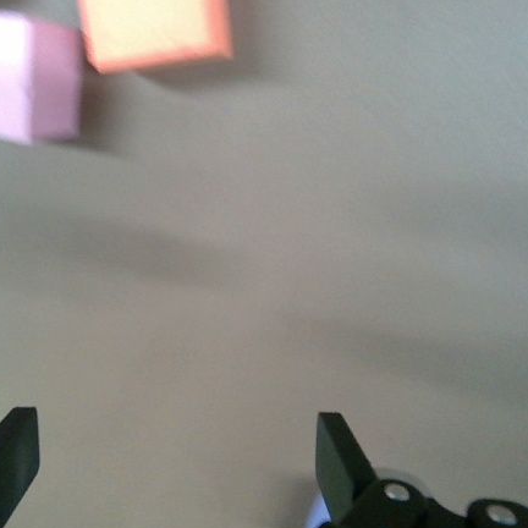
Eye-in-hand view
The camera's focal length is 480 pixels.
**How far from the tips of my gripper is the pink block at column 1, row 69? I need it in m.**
0.202m in a straight line.

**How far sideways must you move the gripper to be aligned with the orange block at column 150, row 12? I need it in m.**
Close to 0.016m to the left.

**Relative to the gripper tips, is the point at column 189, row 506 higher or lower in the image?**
The point at column 189, row 506 is lower in the image.

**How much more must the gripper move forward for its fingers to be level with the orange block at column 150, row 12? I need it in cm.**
Roughly 7.1cm ahead of the tips.

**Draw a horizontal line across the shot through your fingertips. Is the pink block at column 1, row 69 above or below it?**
In the shot, the pink block at column 1, row 69 is above the fingertips.

